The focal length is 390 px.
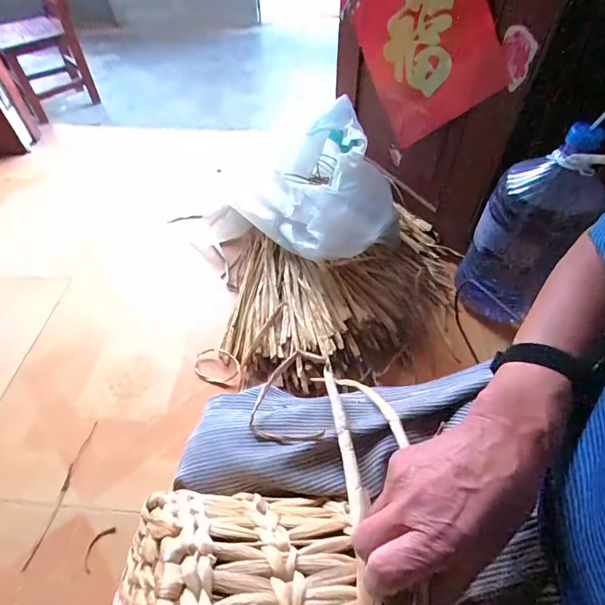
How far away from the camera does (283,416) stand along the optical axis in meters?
0.433

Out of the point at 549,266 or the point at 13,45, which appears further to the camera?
the point at 13,45

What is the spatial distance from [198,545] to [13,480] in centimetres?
78.9

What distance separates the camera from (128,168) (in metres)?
1.559

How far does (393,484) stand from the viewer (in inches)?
11.14

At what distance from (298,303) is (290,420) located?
55.6cm

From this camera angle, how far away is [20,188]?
1513 millimetres

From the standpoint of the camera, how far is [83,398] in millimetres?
941

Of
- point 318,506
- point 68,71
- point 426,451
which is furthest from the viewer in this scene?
point 68,71

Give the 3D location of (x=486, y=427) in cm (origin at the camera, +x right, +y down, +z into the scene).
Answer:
(13.7, 9.4, 29.5)

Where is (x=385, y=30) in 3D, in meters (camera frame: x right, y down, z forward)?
(0.218, -0.715, 1.036)

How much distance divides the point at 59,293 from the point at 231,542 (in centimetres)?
110.8

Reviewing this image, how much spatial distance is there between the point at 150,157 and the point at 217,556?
1559 mm

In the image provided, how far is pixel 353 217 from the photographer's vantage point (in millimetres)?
1021

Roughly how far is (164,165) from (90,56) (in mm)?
1299

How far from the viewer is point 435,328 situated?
1035 mm

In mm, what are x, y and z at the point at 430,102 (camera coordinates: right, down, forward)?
(334, -519, 1026)

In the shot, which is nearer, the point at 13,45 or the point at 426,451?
the point at 426,451

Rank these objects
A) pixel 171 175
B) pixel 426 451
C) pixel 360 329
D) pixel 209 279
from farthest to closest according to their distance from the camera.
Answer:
pixel 171 175 > pixel 209 279 > pixel 360 329 > pixel 426 451

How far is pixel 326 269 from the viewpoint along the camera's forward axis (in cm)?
98.5

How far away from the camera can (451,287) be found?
3.629ft

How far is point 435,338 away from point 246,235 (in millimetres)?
617
